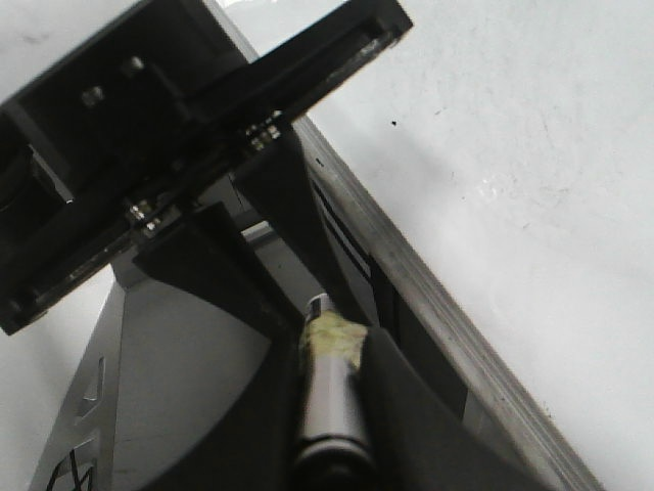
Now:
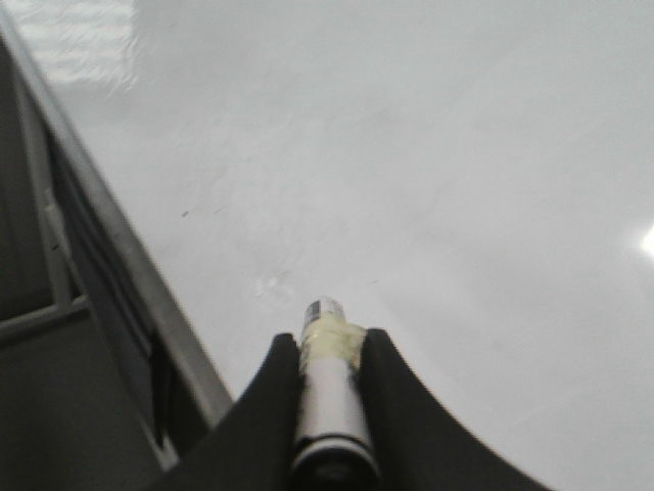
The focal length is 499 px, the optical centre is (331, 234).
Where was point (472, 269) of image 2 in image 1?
out of view
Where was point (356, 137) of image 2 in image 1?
out of view
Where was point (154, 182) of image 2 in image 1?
[350, 88]
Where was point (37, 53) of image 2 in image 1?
out of view
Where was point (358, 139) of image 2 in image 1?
out of view
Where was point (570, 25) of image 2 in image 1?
out of view
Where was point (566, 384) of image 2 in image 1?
out of view
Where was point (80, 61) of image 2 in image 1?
out of view
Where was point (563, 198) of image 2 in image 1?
out of view
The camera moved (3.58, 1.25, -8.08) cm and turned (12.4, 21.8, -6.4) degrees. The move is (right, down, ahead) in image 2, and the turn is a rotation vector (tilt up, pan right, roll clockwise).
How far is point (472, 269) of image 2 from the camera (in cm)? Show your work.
In image 1: out of view, so can't triangulate
Depth ~ 26.9 cm
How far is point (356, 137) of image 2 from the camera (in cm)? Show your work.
In image 1: out of view, so can't triangulate
Depth ~ 33.1 cm
